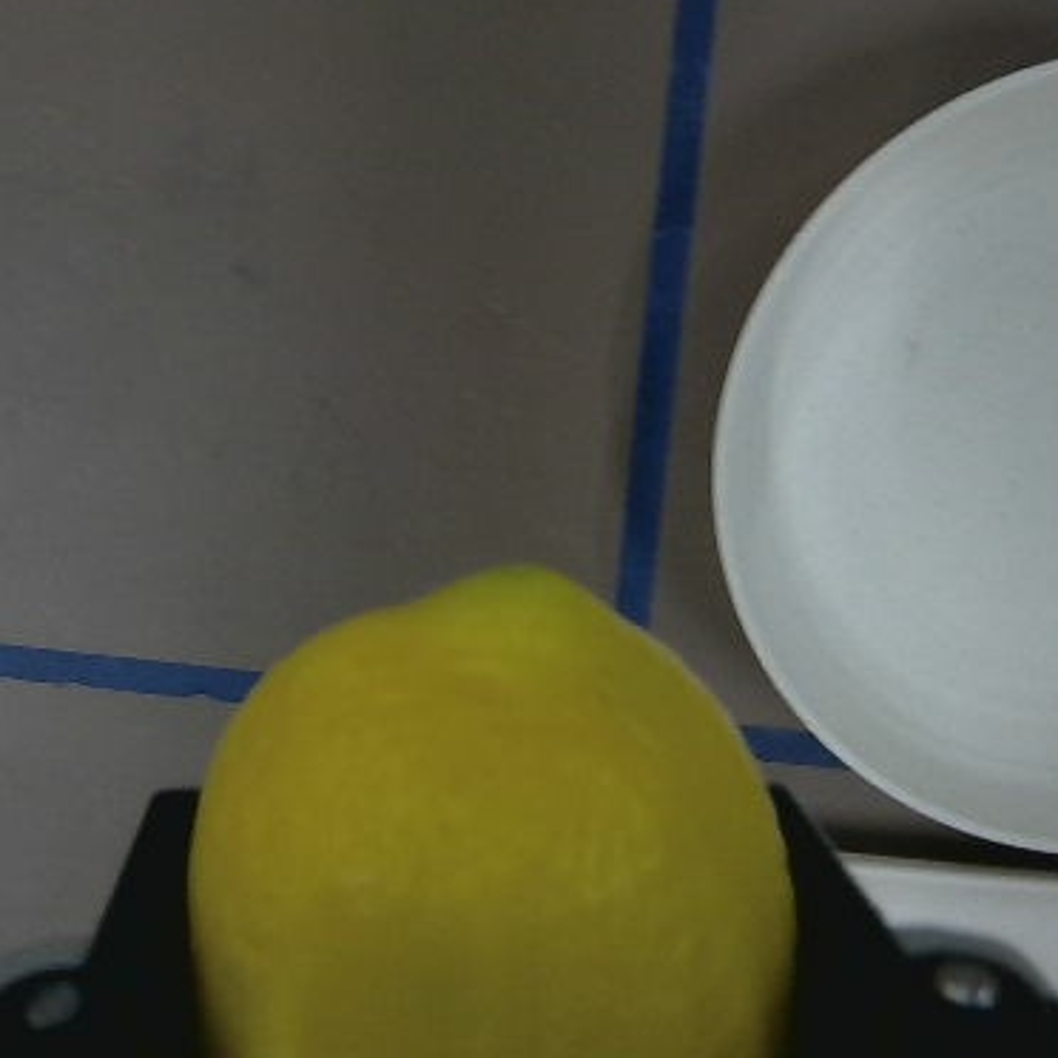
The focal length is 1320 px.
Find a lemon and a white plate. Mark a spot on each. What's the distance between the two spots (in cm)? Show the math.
Lemon: pixel (487, 831), depth ≈ 12.3 cm
White plate: pixel (994, 467), depth ≈ 33.9 cm
Offset across the image ≈ 15.0 cm
Depth offset = 33.9 − 12.3 = 21.6 cm
Distance = √(offset across the image² + depth offset²) = √(15.0² + 21.6²) = 26.3 cm
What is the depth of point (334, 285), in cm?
34.5
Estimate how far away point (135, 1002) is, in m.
0.113
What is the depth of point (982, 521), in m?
0.342
